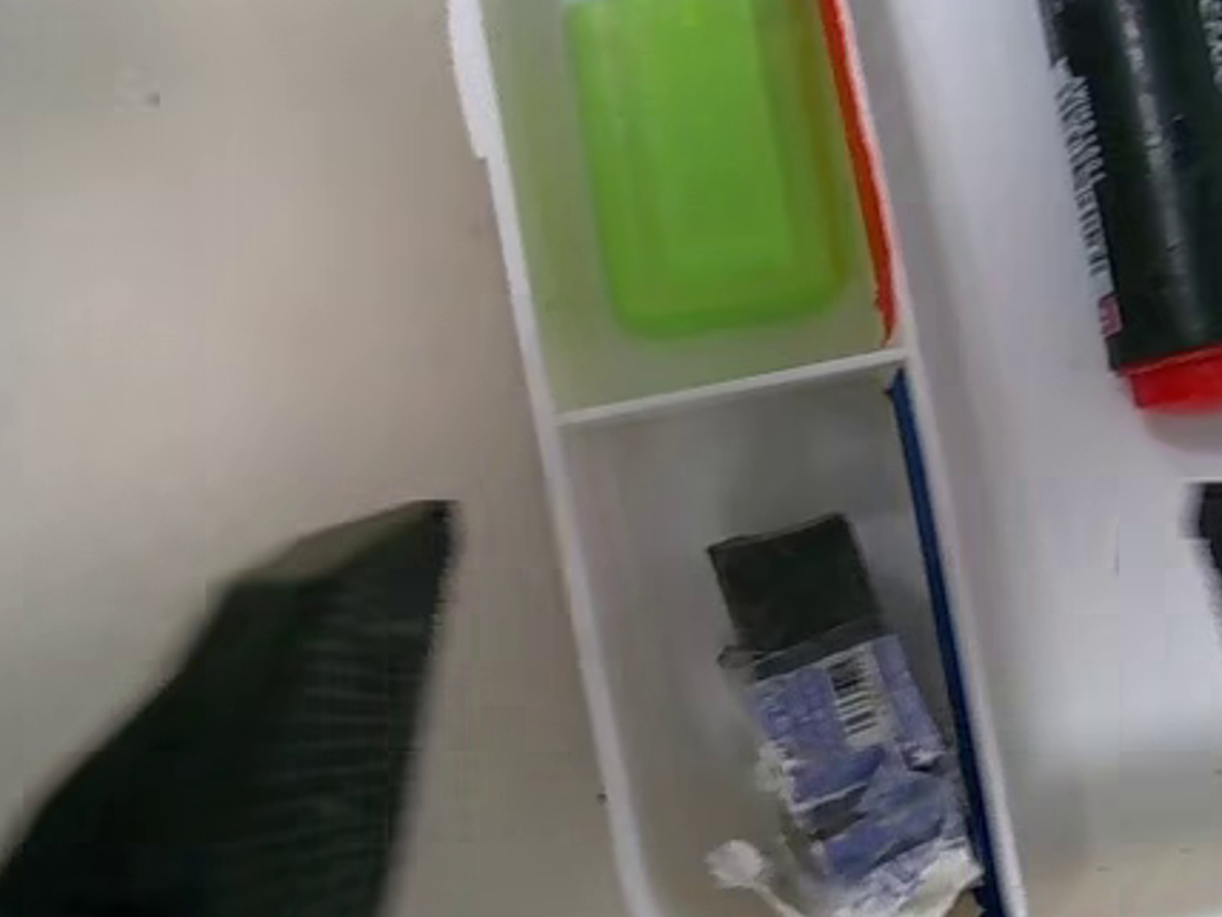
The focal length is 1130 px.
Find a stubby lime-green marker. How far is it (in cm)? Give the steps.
Location: (712, 129)
Opposite edges: (573, 47), (816, 9)
Size in pixels = √((816 − 573)² + (47 − 9)²) = 246 px
Real size ≈ 2.7 cm
Distance from the camera = focal length × real size ÷ size in pixels = 1130 × 2.7 ÷ 246 = 12.4 cm
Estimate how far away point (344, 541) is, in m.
0.085
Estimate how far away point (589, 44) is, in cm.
12.2
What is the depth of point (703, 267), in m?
0.119
